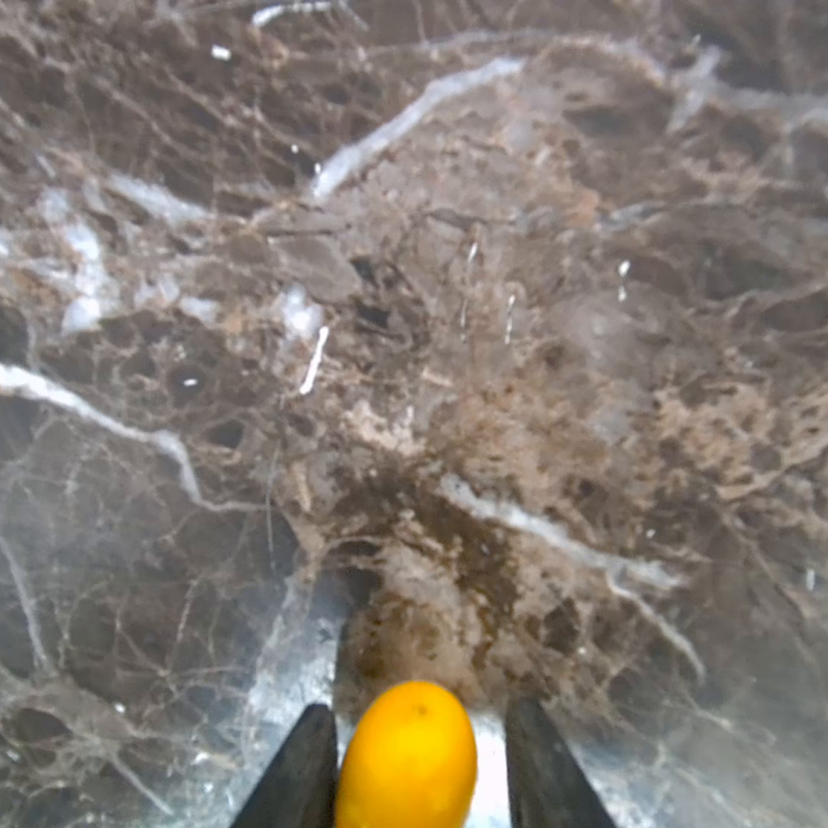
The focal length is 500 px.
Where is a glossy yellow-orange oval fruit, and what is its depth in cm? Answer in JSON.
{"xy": [410, 758], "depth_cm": 8.0}
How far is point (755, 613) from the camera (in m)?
0.09
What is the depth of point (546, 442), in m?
0.09
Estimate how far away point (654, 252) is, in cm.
8.7
